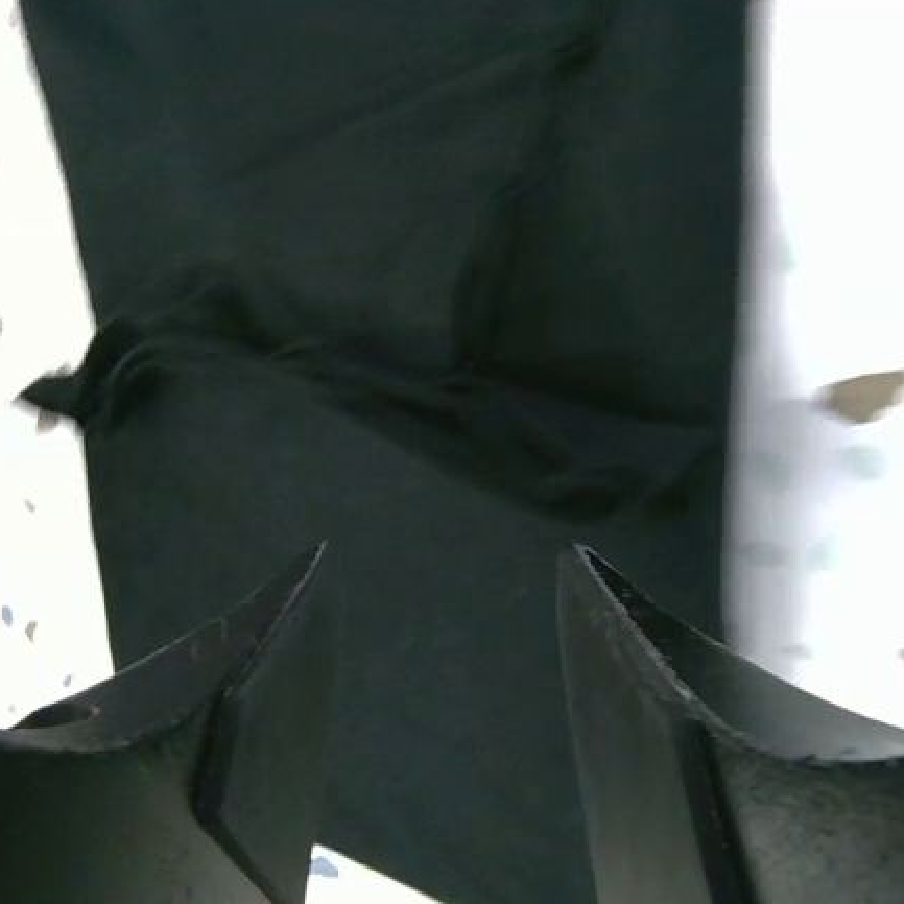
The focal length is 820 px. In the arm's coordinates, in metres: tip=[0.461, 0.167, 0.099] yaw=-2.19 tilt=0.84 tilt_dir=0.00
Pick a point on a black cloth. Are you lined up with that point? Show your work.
Black cloth: at (408, 203)
Spot straight below the gripper: (612, 478)
Error right in the picture: about -0.057 m
Error up in the picture: about 0.070 m
Picture right, in the arm's axes = (cos(yaw), sin(yaw)) = (cos(-2.19), sin(-2.19)) = (-0.580, -0.814)
Picture up, in the arm's axes = (-sin(yaw), cos(yaw)) = (0.814, -0.580)
Move = error right * picture right + error up * picture up = -0.057 * (-0.580, -0.814) + 0.070 * (0.814, -0.580) = (0.090, 0.006) m
Goal = tip + move = (0.461, 0.167) + (0.090, 0.006) = (0.551, 0.173) m
Distance to move = sqrt(0.090^2 + 0.006^2) = 0.090 m
Lined up (within 0.02 m)? 0.090 >= 0.02, so no
